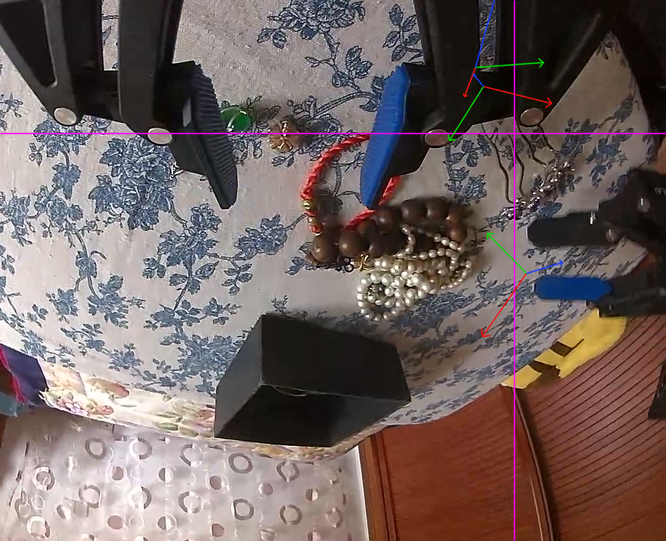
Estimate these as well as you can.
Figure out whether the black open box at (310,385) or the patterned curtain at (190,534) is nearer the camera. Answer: Of the two, the patterned curtain at (190,534) and the black open box at (310,385), the one nearest the camera is the black open box.
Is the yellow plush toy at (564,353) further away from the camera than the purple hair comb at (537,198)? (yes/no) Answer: yes
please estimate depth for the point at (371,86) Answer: The distance between the lens and the point at (371,86) is 5.3 inches.
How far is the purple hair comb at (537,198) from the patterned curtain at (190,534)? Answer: Measured in 3D, the distance from the purple hair comb at (537,198) to the patterned curtain at (190,534) is 85.0 inches.
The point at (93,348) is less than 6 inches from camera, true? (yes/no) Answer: no
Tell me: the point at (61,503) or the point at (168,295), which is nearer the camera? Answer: Of the point at (168,295) and the point at (61,503), the one nearer the lens is the point at (168,295).
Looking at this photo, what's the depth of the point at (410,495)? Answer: From where the picture was taken, the point at (410,495) is about 42.0 inches away.
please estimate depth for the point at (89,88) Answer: The camera is separated from the point at (89,88) by 2.2 inches.
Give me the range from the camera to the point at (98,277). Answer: From the viewpoint of this photo, the point at (98,277) is 7.2 inches away.
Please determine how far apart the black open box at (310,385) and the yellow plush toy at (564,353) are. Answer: The distance of the black open box at (310,385) from the yellow plush toy at (564,353) is about 25.9 inches.
